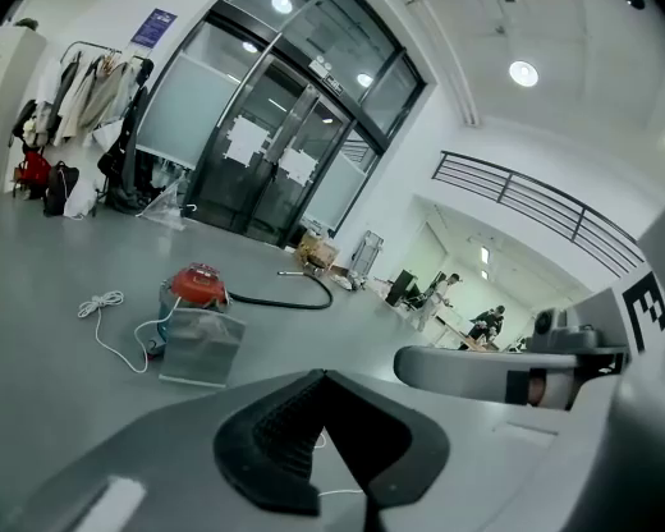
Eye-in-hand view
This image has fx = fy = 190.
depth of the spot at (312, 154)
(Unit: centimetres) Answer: Approximately 280.7 centimetres.
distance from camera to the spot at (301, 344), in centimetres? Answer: Approximately 136.2 centimetres.
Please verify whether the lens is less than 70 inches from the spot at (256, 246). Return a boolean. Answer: False
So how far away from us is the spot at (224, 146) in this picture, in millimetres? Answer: Approximately 2057 millimetres.
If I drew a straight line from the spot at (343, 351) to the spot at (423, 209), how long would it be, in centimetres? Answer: Approximately 449.7 centimetres.
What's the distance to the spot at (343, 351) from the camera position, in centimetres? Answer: Approximately 158.7 centimetres.
